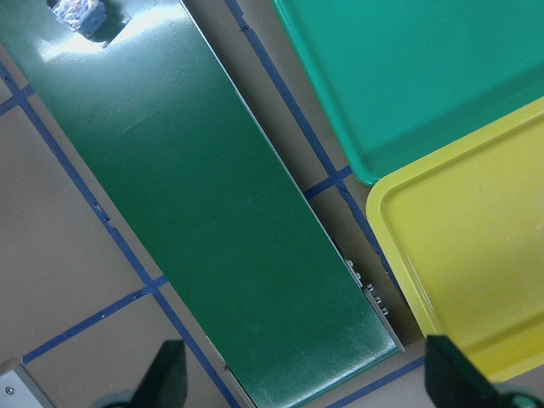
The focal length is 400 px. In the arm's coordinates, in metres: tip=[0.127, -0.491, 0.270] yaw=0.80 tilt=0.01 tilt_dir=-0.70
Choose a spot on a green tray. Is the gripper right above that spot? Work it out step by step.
Green tray: pixel (148, 106)
Going straight down, the gripper lands at: (287, 240)
Offset right in the image: about -0.118 m
Offset up in the image: about 0.123 m
Image right, in the arm's axes = (cos(yaw), sin(yaw)) = (cos(0.80), sin(0.80)) = (0.697, 0.717)
Image up, in the arm's axes = (-sin(yaw), cos(yaw)) = (-0.717, 0.697)
Move = offset right * image right + offset up * image up = -0.118 * (0.697, 0.717) + 0.123 * (-0.717, 0.697) = (-0.170, 0.001) m
New position = tip + move = (0.127, -0.491) + (-0.170, 0.001) = (-0.043, -0.490) m
Length of the move = sqrt((-0.170)^2 + 0.001^2) = 0.170 m
Lined up (within 0.02 m)? 0.170 >= 0.02, so no
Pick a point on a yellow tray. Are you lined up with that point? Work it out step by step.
Yellow tray: pixel (456, 217)
Going straight down, the gripper lands at: (287, 240)
Offset right in the image: about 0.183 m
Offset up in the image: about 0.007 m
Image right, in the arm's axes = (cos(yaw), sin(yaw)) = (cos(0.80), sin(0.80)) = (0.697, 0.717)
Image up, in the arm's axes = (-sin(yaw), cos(yaw)) = (-0.717, 0.697)
Move = offset right * image right + offset up * image up = 0.183 * (0.697, 0.717) + 0.007 * (-0.717, 0.697) = (0.123, 0.136) m
New position = tip + move = (0.127, -0.491) + (0.123, 0.136) = (0.250, -0.355) m
Length of the move = sqrt(0.123^2 + 0.136^2) = 0.183 m
Lined up (within 0.02 m)? 0.183 >= 0.02, so no
